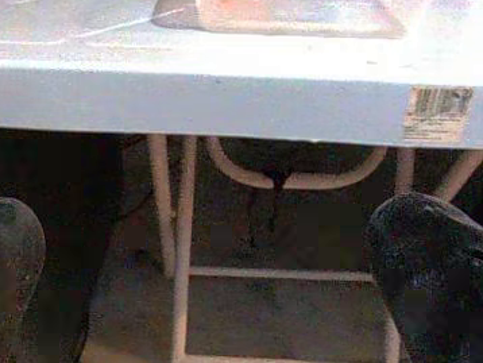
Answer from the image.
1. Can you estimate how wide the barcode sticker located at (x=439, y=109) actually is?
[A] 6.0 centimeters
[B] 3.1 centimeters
[B]
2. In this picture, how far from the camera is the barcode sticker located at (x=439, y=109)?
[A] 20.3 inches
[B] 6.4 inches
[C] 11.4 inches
[C]
